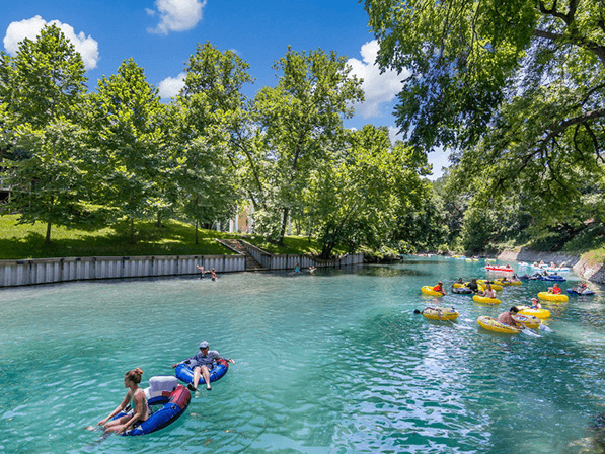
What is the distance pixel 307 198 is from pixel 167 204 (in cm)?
1883

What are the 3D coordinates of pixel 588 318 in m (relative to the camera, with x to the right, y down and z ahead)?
(16.22, 5.20, 19.30)

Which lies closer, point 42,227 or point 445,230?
point 42,227

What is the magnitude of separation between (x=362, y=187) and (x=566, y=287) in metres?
23.5

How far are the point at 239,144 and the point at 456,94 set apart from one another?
119 feet

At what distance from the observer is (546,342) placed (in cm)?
1504

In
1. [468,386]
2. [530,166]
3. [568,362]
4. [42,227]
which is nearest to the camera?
[468,386]

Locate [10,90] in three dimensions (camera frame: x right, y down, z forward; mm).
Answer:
(-29558, -13812, 34433)

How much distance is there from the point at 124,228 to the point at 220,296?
2109cm

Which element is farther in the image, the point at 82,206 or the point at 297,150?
the point at 297,150

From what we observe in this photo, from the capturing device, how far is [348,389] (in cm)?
996

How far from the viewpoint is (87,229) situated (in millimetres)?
35156

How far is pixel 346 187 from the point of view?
44.8m

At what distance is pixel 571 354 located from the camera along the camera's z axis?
43.8 ft

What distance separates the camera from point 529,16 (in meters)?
9.47

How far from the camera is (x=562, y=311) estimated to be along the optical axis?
70.2 ft

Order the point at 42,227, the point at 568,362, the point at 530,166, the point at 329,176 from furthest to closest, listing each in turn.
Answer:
the point at 329,176, the point at 42,227, the point at 530,166, the point at 568,362

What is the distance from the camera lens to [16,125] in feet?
99.7

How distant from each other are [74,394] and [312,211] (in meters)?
35.8

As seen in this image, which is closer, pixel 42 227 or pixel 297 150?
pixel 42 227

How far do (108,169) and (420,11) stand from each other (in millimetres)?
30449

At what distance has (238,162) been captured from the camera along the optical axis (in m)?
47.8

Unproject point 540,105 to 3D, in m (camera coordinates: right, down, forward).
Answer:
(11.27, -5.74, 16.09)
